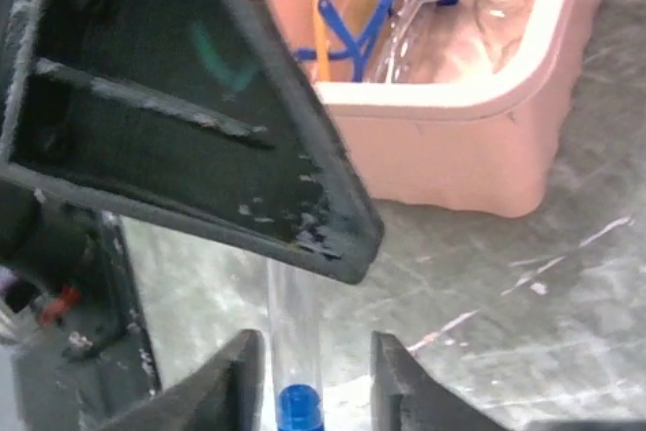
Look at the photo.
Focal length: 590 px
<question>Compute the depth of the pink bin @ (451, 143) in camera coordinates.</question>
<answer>274 mm.</answer>
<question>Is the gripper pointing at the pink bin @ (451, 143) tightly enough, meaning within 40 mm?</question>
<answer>No.</answer>
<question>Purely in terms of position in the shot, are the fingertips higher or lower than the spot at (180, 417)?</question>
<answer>Higher.</answer>
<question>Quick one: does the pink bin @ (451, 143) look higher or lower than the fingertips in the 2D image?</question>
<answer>Higher.</answer>
